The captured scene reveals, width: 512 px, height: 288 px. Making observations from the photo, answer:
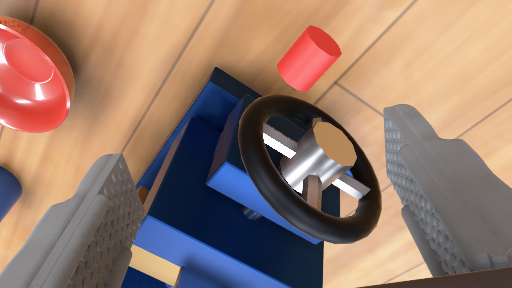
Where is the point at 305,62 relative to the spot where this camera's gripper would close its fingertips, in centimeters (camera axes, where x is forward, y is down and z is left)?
(6.1, -5.0, -2.6)

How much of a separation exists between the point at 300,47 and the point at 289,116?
0.292ft

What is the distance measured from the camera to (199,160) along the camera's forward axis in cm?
33.0

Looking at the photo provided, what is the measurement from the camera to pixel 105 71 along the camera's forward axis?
37.4 centimetres

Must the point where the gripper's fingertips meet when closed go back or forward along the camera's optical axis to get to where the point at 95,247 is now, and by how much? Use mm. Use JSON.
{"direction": "back", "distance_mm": 33}

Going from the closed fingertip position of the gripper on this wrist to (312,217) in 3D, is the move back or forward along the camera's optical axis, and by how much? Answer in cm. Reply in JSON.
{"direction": "forward", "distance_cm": 7.5}

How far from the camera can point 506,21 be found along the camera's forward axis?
11.54 inches

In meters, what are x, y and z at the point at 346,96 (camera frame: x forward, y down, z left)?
(0.353, -0.041, -0.078)

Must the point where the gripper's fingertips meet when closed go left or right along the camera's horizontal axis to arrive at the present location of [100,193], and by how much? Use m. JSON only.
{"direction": "left", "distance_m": 0.049}

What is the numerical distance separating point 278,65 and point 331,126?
0.213ft

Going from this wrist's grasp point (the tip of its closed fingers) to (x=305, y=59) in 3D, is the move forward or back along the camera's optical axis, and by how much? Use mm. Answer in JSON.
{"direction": "forward", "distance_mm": 60}

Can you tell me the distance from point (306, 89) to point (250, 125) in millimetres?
42

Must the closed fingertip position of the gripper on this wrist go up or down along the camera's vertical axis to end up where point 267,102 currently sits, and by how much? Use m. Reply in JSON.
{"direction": "up", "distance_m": 0.035}

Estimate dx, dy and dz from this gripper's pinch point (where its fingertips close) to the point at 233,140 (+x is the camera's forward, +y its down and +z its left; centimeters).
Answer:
(13.5, -1.0, 1.6)

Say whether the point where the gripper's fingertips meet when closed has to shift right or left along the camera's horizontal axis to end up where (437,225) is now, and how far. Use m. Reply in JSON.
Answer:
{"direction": "right", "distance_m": 0.046}

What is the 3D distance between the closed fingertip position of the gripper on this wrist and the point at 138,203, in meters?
0.048

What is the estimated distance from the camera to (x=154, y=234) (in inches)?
11.21

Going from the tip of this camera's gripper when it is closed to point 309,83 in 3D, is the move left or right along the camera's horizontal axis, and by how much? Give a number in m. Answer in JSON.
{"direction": "right", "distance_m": 0.029}

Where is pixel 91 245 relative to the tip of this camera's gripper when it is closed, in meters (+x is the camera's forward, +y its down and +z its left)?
(-0.036, 0.022, 0.047)

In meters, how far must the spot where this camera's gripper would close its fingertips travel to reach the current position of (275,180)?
0.077
